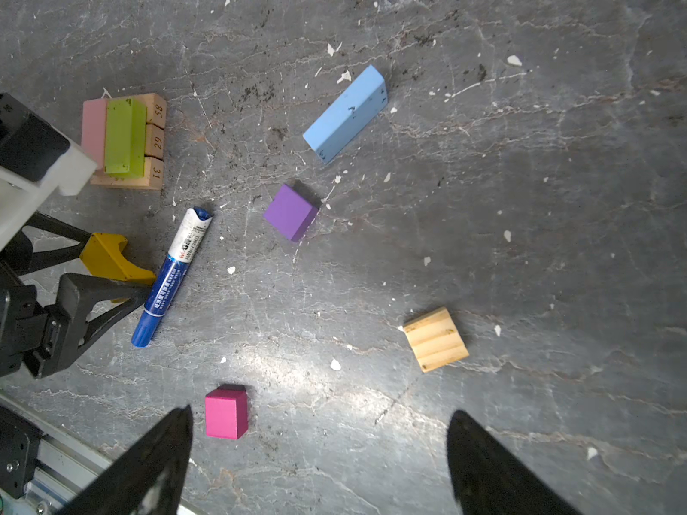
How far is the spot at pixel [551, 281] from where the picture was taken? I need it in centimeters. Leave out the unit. 18.7
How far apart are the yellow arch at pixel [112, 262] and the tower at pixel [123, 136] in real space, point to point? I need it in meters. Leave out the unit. 0.103
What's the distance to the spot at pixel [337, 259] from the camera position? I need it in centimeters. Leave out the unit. 21.7
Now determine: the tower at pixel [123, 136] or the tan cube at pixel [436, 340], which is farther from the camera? tower
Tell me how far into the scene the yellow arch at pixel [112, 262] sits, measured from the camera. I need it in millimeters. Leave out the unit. 236
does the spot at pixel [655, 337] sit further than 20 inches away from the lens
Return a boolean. false
